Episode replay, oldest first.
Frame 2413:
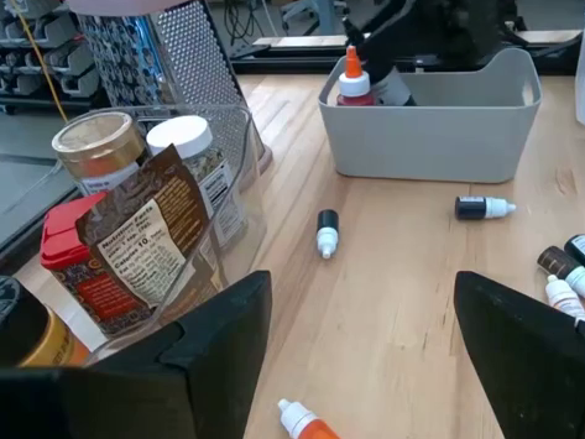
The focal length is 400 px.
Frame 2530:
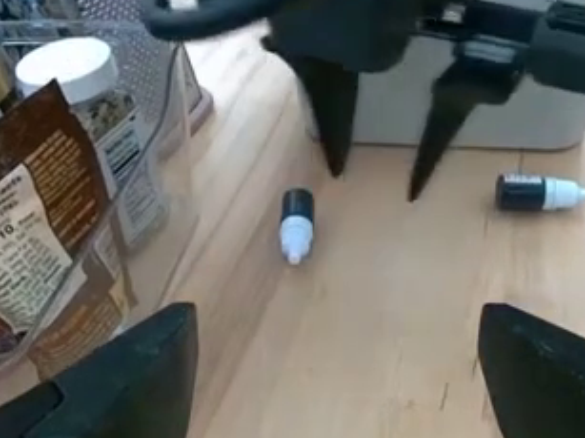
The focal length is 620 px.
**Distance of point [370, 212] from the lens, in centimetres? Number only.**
35.2

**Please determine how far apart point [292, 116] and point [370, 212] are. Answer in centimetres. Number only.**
11.6

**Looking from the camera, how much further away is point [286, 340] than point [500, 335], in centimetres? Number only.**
19.3

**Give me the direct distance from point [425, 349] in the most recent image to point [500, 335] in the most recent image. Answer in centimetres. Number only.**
18.8

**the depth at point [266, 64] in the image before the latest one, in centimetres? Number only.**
65.6

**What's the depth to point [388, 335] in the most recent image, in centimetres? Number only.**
28.7

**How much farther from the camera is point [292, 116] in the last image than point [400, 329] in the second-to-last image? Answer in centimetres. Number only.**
16.9

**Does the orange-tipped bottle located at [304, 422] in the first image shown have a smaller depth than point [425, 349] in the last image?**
Yes.

